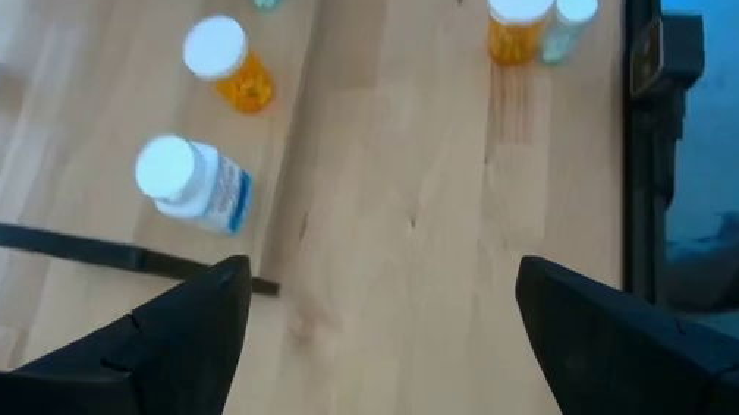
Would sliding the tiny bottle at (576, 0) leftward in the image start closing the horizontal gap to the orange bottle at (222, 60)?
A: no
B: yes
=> B
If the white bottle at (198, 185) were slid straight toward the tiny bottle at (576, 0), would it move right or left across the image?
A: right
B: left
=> A
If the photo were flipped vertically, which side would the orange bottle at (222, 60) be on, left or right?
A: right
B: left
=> B
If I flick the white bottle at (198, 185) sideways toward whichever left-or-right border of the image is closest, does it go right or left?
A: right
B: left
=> B
